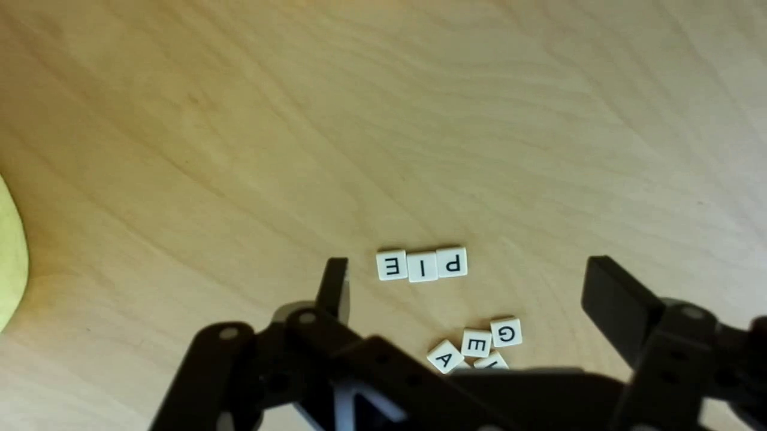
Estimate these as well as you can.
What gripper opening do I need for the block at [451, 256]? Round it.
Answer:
around 2 cm
